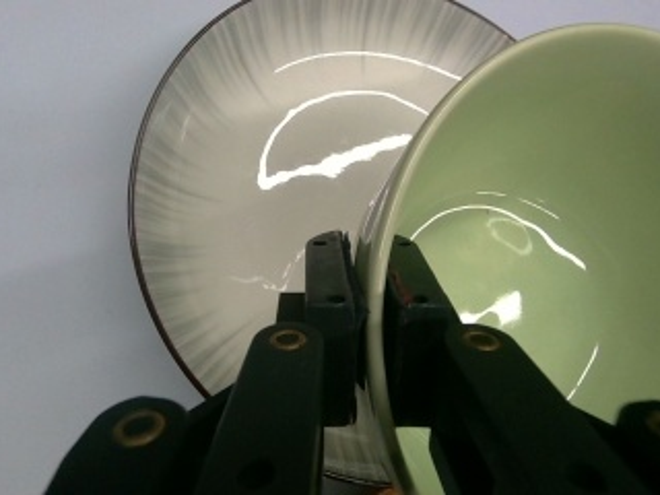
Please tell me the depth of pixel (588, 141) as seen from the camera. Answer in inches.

5.9

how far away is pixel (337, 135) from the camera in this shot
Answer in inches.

7.2

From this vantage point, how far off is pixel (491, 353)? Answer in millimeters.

69

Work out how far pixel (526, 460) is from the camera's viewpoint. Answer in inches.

2.0

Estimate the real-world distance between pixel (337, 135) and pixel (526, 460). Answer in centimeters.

15.2

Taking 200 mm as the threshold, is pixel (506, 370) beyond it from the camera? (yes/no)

no

